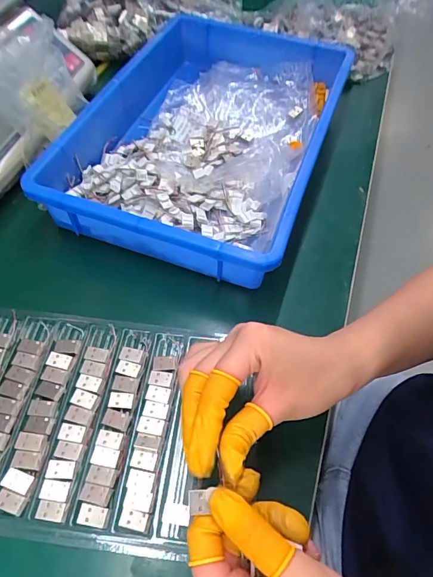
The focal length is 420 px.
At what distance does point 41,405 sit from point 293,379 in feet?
0.64

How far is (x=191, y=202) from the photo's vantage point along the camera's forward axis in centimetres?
42.8

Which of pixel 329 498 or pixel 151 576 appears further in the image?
pixel 329 498

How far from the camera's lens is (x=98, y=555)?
0.27 m

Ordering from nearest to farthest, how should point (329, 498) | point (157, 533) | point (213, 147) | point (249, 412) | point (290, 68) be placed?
point (249, 412) < point (157, 533) < point (329, 498) < point (213, 147) < point (290, 68)

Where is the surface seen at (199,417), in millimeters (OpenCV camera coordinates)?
(-10, 73, 234)

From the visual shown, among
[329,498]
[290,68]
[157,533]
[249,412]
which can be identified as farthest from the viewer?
[290,68]

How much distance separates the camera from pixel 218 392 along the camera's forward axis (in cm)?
23.5

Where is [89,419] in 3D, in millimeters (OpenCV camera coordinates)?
(-96, 99, 313)

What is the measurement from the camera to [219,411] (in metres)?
0.23

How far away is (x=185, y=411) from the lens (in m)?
0.25

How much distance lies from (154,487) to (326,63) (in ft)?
1.70

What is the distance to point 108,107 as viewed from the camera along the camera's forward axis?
0.46 meters

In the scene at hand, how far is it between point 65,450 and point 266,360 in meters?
0.17

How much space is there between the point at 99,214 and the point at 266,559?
0.916ft

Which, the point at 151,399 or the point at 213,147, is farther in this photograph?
the point at 213,147

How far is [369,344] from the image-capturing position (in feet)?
0.91

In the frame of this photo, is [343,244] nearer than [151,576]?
No

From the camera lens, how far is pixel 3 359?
1.103 ft

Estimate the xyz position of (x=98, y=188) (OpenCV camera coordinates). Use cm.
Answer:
(-12.4, -10.5, 43.6)

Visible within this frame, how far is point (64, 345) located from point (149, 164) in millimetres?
218

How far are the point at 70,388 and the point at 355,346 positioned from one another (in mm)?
215

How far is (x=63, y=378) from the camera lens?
32.9cm
